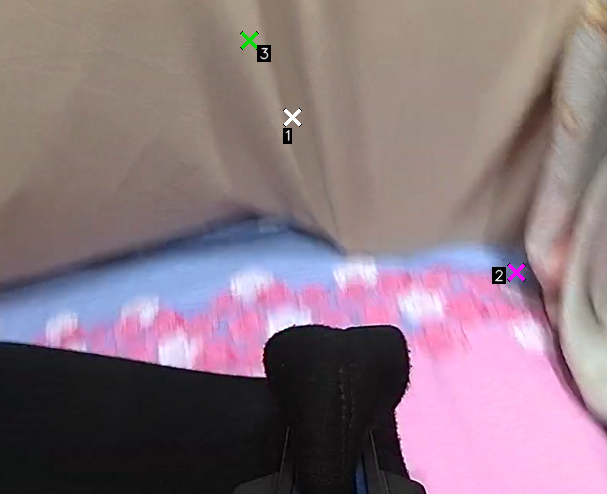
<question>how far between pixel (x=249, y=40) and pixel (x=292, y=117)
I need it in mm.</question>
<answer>72</answer>
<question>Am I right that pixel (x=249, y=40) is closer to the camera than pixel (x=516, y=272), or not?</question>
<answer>yes</answer>
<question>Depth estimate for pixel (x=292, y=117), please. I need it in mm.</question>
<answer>372</answer>
